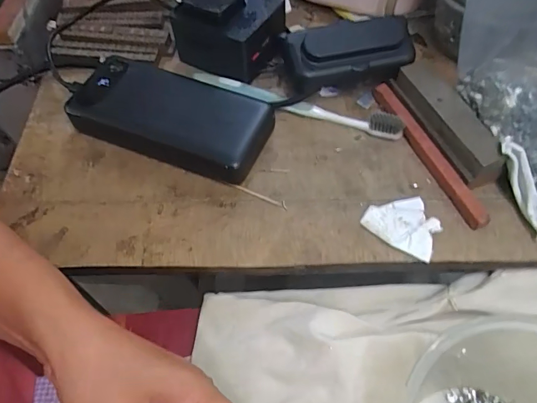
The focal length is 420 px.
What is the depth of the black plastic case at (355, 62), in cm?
35.5
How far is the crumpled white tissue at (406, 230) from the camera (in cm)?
30.6
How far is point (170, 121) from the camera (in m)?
0.322
